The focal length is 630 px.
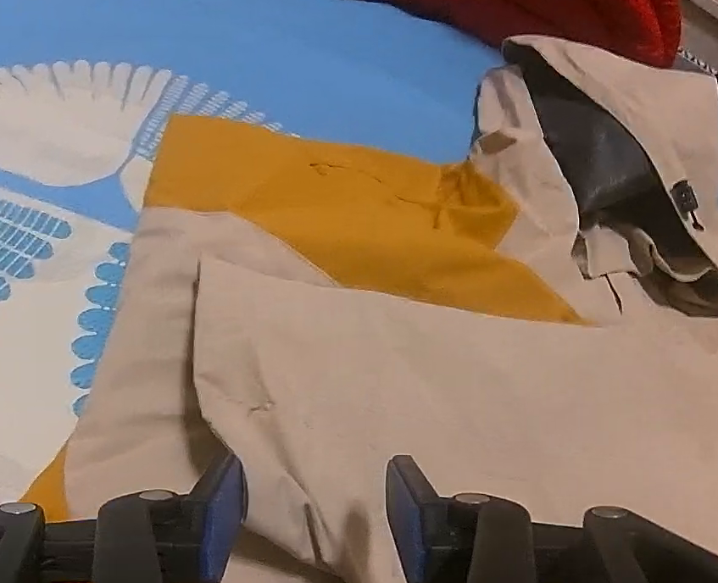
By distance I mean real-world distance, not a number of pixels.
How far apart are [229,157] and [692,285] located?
31.3 centimetres

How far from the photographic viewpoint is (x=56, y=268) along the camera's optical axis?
0.264 meters

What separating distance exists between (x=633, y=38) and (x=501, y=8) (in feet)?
0.475

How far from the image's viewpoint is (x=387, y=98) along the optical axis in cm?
47.6

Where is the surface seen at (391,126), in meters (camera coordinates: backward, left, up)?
(-0.448, -0.024, 0.119)

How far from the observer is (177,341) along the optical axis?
214mm

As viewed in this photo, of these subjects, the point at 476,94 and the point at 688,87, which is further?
the point at 476,94

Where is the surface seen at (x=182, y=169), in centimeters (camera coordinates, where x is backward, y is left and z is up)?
(-29.1, 8.4, 5.9)

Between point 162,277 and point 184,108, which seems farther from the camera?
point 184,108

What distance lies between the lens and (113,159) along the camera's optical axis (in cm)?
32.4

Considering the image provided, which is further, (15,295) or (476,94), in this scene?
(476,94)

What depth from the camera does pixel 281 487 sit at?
0.174 m

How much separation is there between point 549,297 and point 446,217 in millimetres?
78

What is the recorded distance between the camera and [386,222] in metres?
0.313

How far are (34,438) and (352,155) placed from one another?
9.23 inches

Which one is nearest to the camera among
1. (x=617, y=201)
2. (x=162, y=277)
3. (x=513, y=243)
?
(x=162, y=277)

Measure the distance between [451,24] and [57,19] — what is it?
39.9cm

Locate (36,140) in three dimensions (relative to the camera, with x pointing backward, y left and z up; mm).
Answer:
(-313, 178, 86)

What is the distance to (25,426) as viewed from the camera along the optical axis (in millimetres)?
210

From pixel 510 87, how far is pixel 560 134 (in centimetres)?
8.4

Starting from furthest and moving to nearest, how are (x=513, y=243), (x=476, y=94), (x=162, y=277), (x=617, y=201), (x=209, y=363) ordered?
1. (x=476, y=94)
2. (x=617, y=201)
3. (x=513, y=243)
4. (x=162, y=277)
5. (x=209, y=363)

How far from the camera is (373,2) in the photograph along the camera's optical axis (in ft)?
1.968

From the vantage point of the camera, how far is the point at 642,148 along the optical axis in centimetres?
40.1
